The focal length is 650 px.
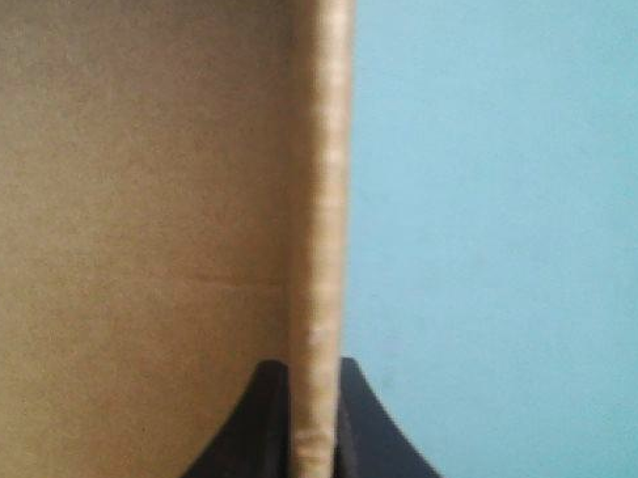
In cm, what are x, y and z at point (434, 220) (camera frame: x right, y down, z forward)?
(5.5, -0.9, 31.3)

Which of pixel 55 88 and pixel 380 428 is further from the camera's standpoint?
pixel 55 88

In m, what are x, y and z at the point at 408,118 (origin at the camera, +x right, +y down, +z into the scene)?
(0.043, -0.059, 0.318)

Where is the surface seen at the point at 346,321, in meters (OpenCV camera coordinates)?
(0.013, 0.038, 0.298)

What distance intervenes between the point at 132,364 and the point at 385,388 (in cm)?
16.3

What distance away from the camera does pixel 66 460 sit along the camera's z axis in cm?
16.1

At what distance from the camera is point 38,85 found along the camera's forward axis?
0.152 metres

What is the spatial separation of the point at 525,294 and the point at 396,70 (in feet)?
0.413

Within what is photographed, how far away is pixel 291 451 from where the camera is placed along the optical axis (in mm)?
87

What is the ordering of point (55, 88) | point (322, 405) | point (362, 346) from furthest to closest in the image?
point (362, 346) > point (55, 88) > point (322, 405)

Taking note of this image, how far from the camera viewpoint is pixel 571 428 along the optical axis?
1.022ft

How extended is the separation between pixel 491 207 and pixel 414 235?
42mm

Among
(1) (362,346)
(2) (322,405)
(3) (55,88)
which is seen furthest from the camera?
(1) (362,346)

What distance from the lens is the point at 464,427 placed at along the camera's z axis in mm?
302

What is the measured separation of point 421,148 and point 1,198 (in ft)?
0.683

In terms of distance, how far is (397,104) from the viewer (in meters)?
0.318

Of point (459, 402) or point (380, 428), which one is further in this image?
point (459, 402)

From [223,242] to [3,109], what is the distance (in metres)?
0.062

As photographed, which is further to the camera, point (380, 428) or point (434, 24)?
point (434, 24)

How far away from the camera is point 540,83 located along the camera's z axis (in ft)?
1.097

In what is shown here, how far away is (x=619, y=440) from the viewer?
0.315 metres

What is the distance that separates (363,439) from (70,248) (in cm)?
9.7

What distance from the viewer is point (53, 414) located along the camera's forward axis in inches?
6.30
